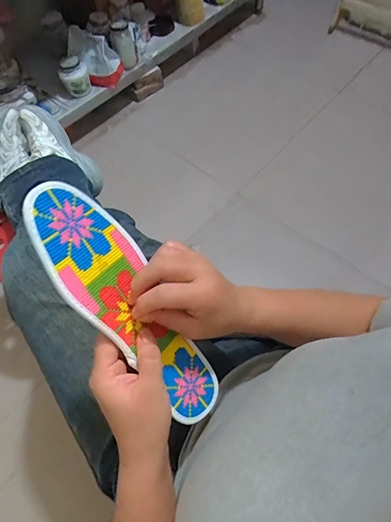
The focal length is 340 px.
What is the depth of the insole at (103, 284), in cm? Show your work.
Edge pixels: (28, 193), (217, 398)
True size ~ 24.2 cm
Size in pixels = sqrt((217 - 28)**2 + (398 - 193)**2) = 279 px
Distance = focal length * true size / size in pixels = 340 * 24.2 / 279 = 29.5 cm
